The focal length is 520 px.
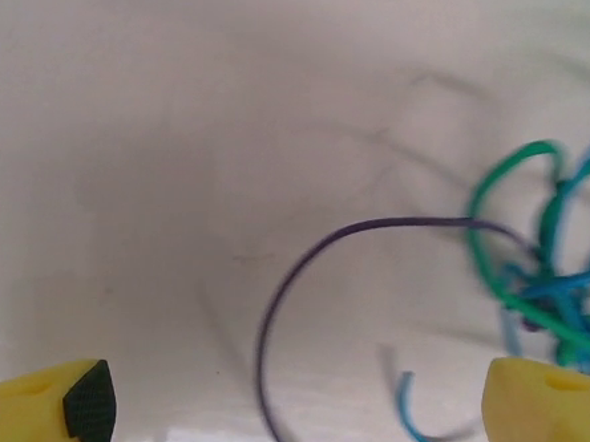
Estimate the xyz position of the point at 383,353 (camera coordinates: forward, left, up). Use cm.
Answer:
(13.7, -2.3, -3.4)

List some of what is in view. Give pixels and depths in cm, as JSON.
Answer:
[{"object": "knot", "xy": [562, 287], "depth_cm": 13.2}]

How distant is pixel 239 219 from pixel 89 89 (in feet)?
0.15

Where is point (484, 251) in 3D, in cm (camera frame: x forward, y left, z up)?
(14.2, -5.1, -0.8)

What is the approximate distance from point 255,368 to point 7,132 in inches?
3.07

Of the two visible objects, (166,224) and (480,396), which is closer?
(166,224)

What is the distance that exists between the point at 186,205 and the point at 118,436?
0.06 m

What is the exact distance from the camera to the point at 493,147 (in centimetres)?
14.2

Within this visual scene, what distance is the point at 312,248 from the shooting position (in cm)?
13.0

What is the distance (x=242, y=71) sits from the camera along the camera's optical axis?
0.12m

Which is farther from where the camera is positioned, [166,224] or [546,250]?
[546,250]

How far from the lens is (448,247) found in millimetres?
140

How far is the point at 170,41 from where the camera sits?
11.8 centimetres

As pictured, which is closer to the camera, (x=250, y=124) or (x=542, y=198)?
(x=250, y=124)

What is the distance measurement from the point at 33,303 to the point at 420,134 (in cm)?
10.1

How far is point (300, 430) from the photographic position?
13.2 centimetres

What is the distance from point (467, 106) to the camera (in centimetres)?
13.9

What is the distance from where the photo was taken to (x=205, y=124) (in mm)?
121
